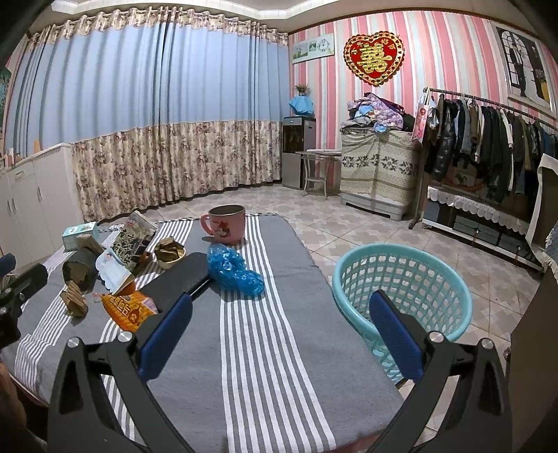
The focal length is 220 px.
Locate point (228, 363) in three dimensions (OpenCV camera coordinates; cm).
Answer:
(-5.3, 14.1, 18.7)

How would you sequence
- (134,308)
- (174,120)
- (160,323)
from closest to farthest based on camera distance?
(160,323), (134,308), (174,120)

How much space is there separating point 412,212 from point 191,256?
7.197 feet

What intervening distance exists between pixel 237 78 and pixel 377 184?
2.189 m

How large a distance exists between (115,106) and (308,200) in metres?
2.445

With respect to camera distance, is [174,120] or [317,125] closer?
[174,120]

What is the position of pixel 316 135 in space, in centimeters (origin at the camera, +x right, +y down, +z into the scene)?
(51.5, -131.4, 280.3)

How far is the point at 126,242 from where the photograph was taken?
33.5 centimetres

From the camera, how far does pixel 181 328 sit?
0.287 feet

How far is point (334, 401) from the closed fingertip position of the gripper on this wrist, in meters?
0.132

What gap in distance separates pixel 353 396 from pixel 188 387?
6.22 inches

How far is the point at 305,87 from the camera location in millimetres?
2582

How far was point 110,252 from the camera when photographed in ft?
1.034

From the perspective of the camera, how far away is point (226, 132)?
98.79 inches

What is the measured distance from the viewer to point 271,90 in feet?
8.658

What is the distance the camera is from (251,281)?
291 mm

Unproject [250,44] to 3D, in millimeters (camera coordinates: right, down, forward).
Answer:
(-409, -2561, 2153)

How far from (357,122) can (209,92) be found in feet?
5.801

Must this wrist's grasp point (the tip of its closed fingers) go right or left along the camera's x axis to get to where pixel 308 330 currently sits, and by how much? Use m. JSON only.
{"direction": "right", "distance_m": 0.033}

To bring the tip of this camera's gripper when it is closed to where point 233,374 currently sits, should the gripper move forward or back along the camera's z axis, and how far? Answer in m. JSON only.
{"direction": "forward", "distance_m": 0.045}

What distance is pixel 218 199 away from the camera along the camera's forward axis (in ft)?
8.214

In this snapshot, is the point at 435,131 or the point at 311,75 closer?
the point at 435,131

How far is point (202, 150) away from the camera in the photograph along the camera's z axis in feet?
7.831

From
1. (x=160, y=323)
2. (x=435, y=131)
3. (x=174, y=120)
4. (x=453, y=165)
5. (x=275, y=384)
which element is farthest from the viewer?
(x=174, y=120)

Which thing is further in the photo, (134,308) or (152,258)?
(152,258)

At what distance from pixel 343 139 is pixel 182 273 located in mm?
2179

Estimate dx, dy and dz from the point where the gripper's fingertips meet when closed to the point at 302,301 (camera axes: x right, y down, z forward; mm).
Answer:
(30, 65, 157)
